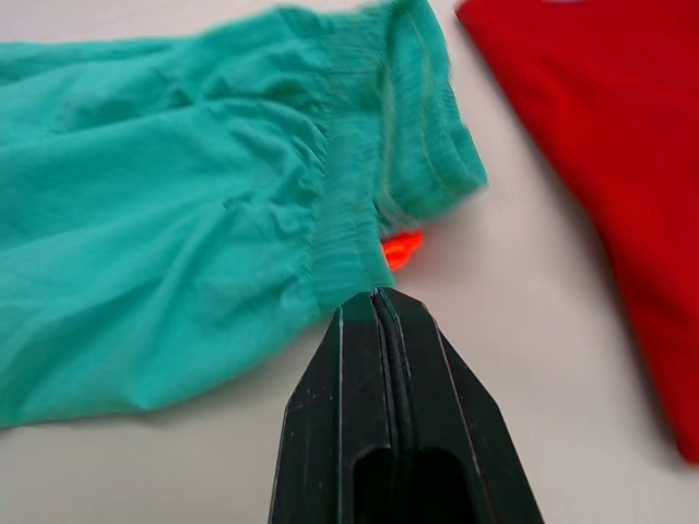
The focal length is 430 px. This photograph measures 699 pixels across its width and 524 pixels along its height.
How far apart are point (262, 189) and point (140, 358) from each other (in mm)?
77

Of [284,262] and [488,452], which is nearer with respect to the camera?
[488,452]

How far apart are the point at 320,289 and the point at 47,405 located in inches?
4.07

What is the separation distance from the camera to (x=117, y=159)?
0.20 metres

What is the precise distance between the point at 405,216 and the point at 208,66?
0.475 feet

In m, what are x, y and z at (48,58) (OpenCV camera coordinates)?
(-0.188, -0.126, 0.264)

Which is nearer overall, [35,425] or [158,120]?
[35,425]

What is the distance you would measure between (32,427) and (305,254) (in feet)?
0.38

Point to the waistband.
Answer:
[416,164]

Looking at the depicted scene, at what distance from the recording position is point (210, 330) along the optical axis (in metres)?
0.14

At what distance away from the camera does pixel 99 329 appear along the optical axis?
0.501ft

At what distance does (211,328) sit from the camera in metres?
0.14

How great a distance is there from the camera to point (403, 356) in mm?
67

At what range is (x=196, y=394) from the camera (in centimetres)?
13.7

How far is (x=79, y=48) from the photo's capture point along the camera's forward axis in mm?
267

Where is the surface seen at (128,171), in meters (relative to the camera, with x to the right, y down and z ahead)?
(-0.103, -0.041, 0.198)

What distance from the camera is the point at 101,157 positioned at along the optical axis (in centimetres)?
19.9

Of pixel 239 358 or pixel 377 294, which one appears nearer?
pixel 377 294
